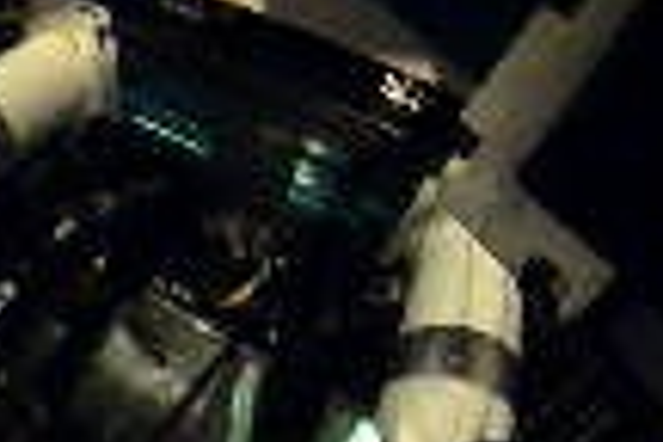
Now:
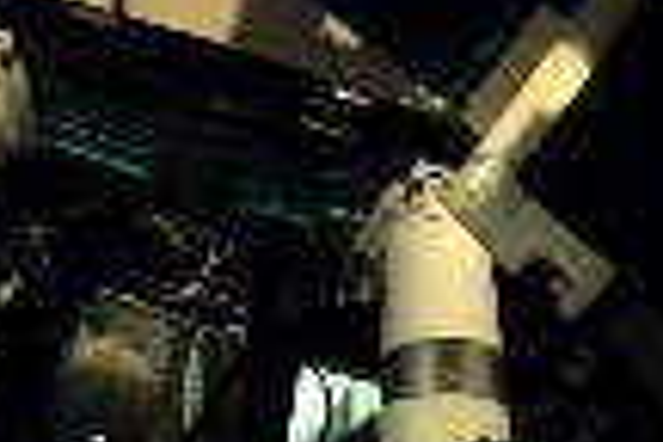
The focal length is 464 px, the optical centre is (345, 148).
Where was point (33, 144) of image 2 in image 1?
[114, 116]
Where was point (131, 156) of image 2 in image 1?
[198, 134]
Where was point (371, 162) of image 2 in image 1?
[404, 156]
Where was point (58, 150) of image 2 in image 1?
[135, 124]
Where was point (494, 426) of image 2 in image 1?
[496, 425]
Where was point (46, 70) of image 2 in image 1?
[134, 49]
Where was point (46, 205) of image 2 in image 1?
[116, 174]
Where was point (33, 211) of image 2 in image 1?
[104, 178]
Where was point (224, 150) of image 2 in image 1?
[277, 134]
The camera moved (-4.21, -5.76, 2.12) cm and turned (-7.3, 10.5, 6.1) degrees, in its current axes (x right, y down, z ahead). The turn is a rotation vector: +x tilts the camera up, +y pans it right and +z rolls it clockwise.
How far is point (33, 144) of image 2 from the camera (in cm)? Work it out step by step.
In image 1: (114, 116)
Lens distortion: too large to triangulate
Depth by eye ≈ 40.1 cm
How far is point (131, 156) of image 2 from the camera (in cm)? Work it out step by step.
In image 1: (198, 134)
Lens distortion: too large to triangulate
Depth by eye ≈ 40.7 cm
